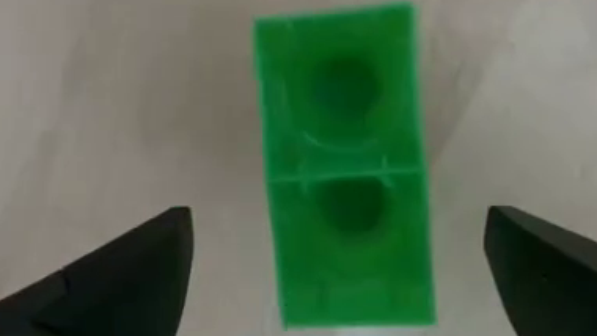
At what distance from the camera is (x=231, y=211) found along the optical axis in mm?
143

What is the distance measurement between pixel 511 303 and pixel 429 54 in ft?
0.21

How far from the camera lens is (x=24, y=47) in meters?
0.14

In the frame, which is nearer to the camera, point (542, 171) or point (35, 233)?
point (542, 171)

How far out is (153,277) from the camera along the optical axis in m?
0.08

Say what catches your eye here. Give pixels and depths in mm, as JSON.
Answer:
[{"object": "green brick", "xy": [346, 162], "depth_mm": 107}]

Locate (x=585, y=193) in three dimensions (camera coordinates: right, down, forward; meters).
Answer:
(0.073, 0.006, 0.130)

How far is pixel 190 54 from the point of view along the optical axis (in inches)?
5.39

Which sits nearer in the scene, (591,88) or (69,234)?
(591,88)

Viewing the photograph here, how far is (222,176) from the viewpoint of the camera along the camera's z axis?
14.2 centimetres

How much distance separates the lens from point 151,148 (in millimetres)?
143

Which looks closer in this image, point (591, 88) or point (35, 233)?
point (591, 88)

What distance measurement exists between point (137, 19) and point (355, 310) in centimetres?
9.5

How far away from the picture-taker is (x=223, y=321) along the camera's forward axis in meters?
0.15

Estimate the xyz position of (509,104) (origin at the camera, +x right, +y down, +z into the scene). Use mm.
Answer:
(53, -16, 128)

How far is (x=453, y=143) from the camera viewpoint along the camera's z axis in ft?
0.43

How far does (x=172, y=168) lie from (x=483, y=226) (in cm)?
8.6
